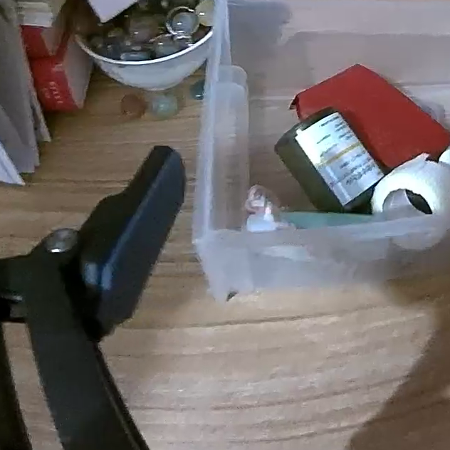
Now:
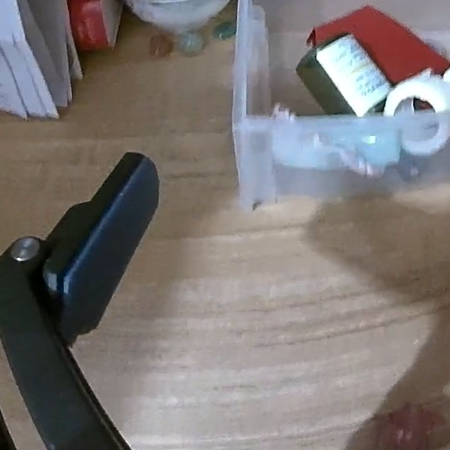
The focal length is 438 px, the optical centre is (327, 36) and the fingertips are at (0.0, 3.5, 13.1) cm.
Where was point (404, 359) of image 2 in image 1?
out of view
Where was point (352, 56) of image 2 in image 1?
[337, 137]
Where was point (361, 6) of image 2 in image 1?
[350, 66]
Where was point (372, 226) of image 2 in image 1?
[357, 318]
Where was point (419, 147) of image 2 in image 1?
[409, 244]
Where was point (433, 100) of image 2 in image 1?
[427, 193]
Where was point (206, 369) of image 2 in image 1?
out of view
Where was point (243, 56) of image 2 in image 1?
[211, 137]
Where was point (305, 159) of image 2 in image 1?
[285, 248]
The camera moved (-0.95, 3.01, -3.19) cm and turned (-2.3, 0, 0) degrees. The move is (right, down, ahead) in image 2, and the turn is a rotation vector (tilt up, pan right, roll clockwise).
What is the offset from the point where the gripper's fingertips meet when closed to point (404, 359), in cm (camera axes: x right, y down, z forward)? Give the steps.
Match in image 1: out of view, so can't triangulate
Depth ≈ 16.6 cm
Right of the camera ≈ 3.7 cm
Down from the camera ≈ 15.5 cm
From the fingertips = (right, down, depth) − fingertips = (3.7, 15.5, 16.6) − (0.0, 3.5, 13.1) = (3.7, 12.0, 3.5) cm
Would closing now pinch that exact spot? no
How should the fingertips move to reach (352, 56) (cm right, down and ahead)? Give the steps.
Match in image 1: (337, 137)
Lens distortion: small
Without the rotation = (337, 137) rotated by (2.3, 0, 0) degrees = (337, 119)
Disparity in y = 119 − 56 = 63 px
Pixels from centre = 119 − 36 = 83 px
Depth = (focal length × move down − pixels from centre × move ahead) / disparity = (438 × 3.01 − 83 × (-3.19)) / 63 = (1318.38 − (-264.77)) / 63 = 1583.15 / 63 = 25.1 cm
Right of the camera = (x − centre x) × depth / focal length = (352 − 327) × 25.1 / 438 = 1.4 cm
Down from the camera = (y − centre y) × depth / focal length = (56 − 36) × 25.1 / 438 = 1.1 cm
From the fingertips = (right, down, depth) − fingertips = (1.4, 1.1, 25.1) − (0.0, 3.5, 13.1) = (1.4, -2.4, 12.0) cm
Would closing now pinch that exact spot? no
